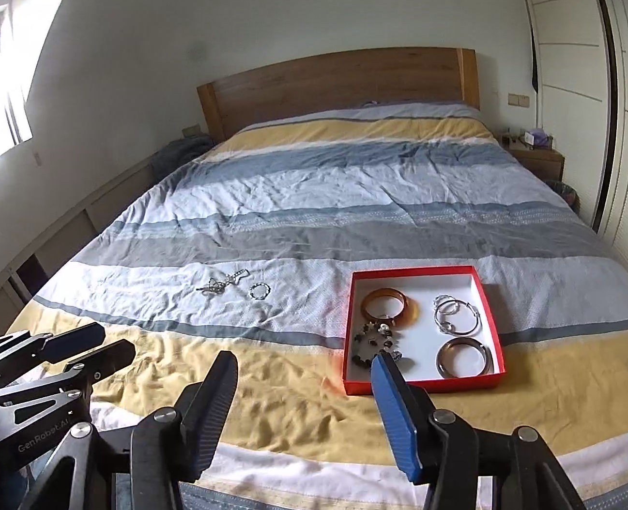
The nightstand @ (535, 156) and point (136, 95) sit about 105.1 in from each other.
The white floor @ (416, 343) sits 15.4 in from the camera.
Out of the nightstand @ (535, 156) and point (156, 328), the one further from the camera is the nightstand @ (535, 156).
